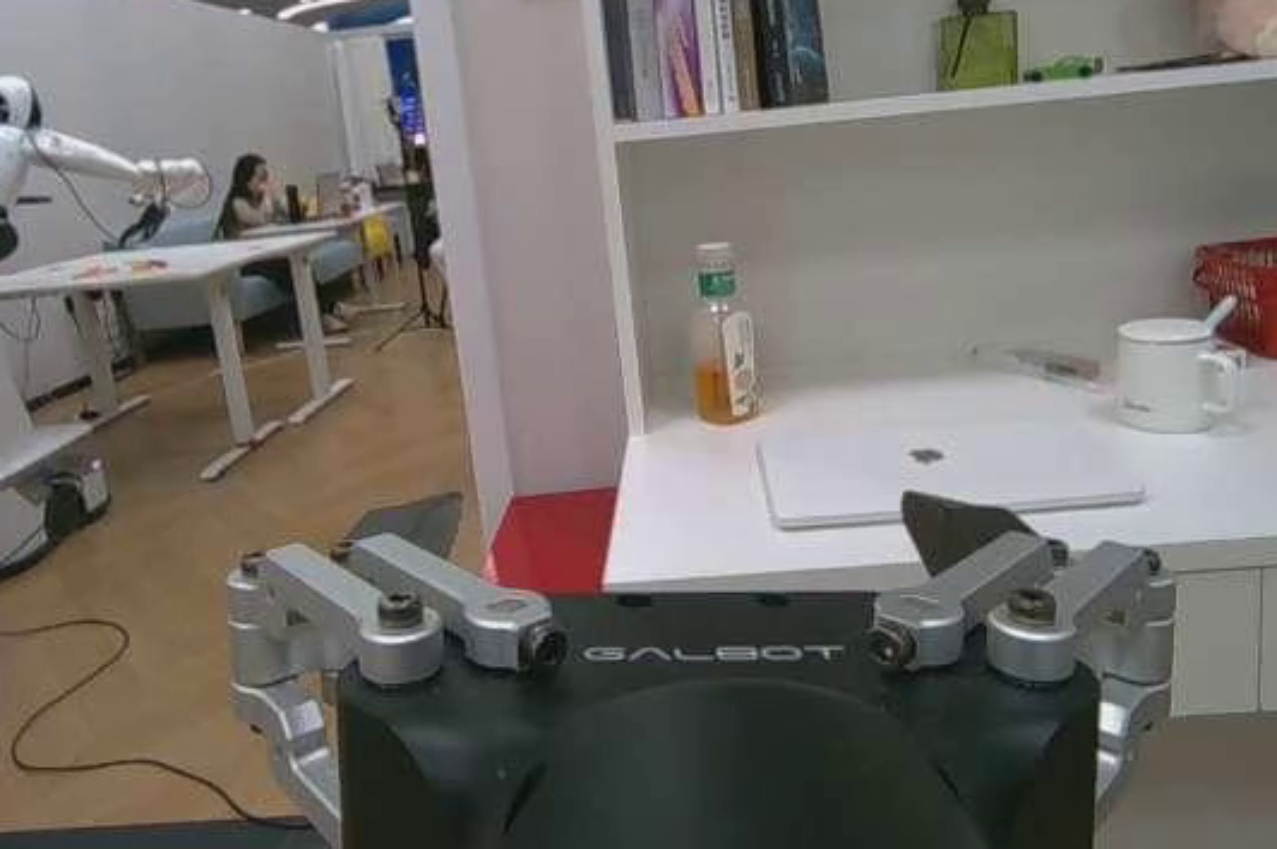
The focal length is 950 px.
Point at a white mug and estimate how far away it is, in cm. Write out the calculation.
Pixel: (1177, 387)
Edge pixels: (1179, 320), (1179, 432)
Size in the image = 432 − 320 = 112 px
True size ≈ 10.6 cm
Depth = focal length × true size / size in the image = 950 × 10.6 / 112 = 89.9 cm
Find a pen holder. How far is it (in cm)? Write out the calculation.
Pixel: (992, 51)
Edge pixels: (939, 53), (1016, 48)
Size in the image = √((1016 − 939)² + (53 − 48)²) = 77 px
True size ≈ 9.0 cm
Depth = focal length × true size / size in the image = 950 × 9.0 / 77 = 111.0 cm
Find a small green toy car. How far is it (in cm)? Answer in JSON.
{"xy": [1071, 65], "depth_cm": 95.4}
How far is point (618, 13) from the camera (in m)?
1.02
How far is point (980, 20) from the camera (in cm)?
112.7
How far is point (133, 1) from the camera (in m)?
4.90
